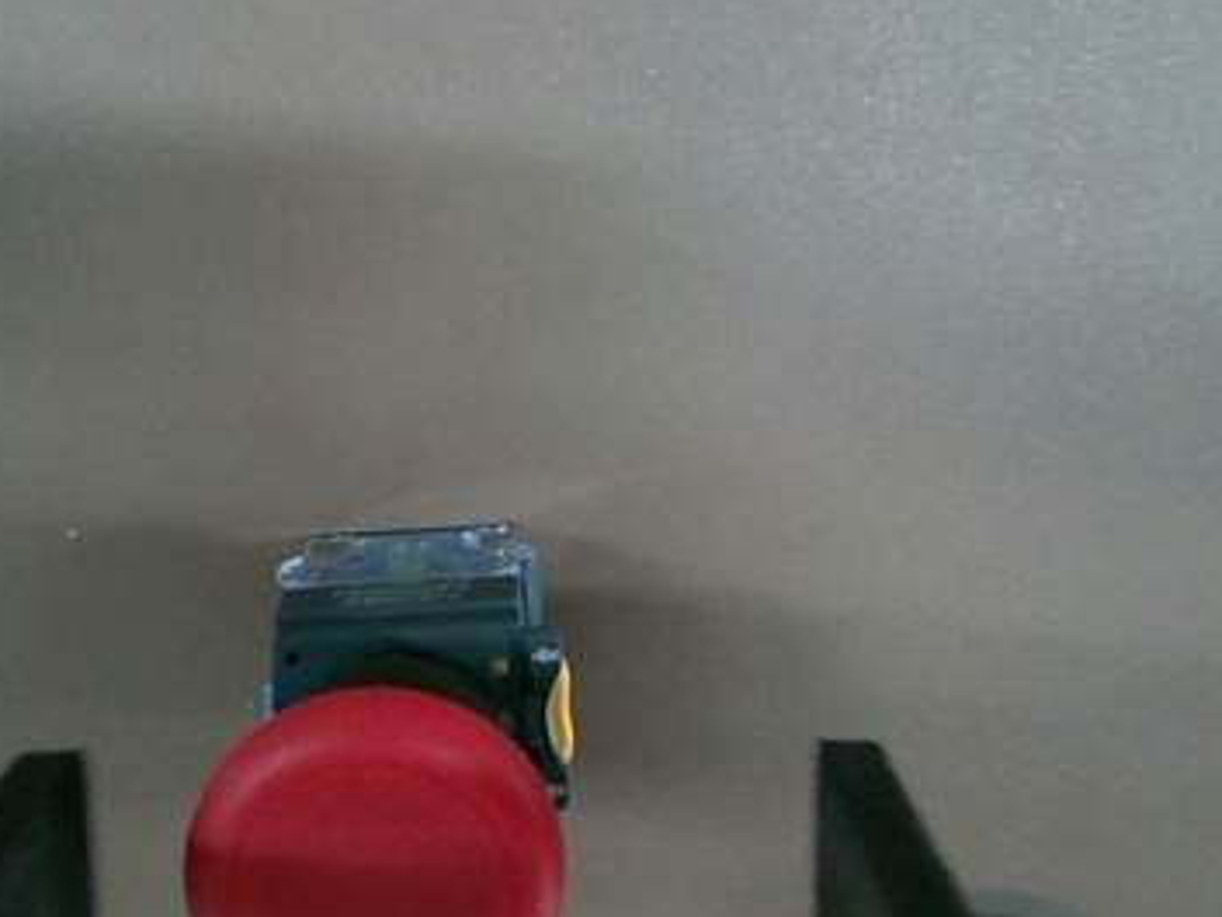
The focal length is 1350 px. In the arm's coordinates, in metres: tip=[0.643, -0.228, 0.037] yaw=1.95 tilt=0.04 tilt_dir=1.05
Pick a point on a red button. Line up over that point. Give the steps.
Red button: pixel (373, 852)
Spot straight below the gripper: (457, 788)
Offset right in the picture ≈ -0.007 m
Offset up in the picture ≈ 0.010 m (as if seen from straight overhead; perspective puts the point's pixel below the landing spot)
Picture right, in the arm's axes = (cos(yaw), sin(yaw)) = (cos(1.95), sin(1.95)) = (-0.370, 0.929)
Picture up, in the arm's axes = (-sin(yaw), cos(yaw)) = (-0.929, -0.370)
Move = offset right × picture right + offset up × picture up = -0.007 × (-0.370, 0.929) + 0.010 × (-0.929, -0.370) = (-0.007, -0.010) m
New position = tip + move = (0.643, -0.228) + (-0.007, -0.010) = (0.636, -0.238) m
Distance to move = √((-0.007)² + (-0.010)²) = 0.012 m
Lined up to begin with (within 0.02 m)? 0.012 < 0.02, so yes
